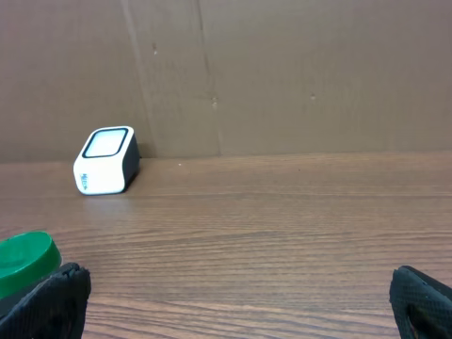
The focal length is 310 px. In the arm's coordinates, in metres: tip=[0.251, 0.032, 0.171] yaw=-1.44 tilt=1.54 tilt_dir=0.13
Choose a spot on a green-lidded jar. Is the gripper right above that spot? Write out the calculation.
Green-lidded jar: at (19, 260)
Spot straight below the gripper: below the image
Error right in the image ≈ -0.215 m
Error up in the image ≈ 0.136 m
Image right, in the arm's axes = (cos(yaw), sin(yaw)) = (cos(-1.44), sin(-1.44)) = (0.130, -0.991)
Image up, in the arm's axes = (-sin(yaw), cos(yaw)) = (0.991, 0.130)
Move = error right * image right + error up * image up = -0.215 * (0.130, -0.991) + 0.136 * (0.991, 0.130) = (0.107, 0.231) m
Target = tip + move = (0.251, 0.032) + (0.107, 0.231) = (0.358, 0.263) m
Length of the move = sqrt(0.107^2 + 0.231^2) = 0.255 m
Lined up (within 0.02 m)? 0.255 >= 0.02, so no
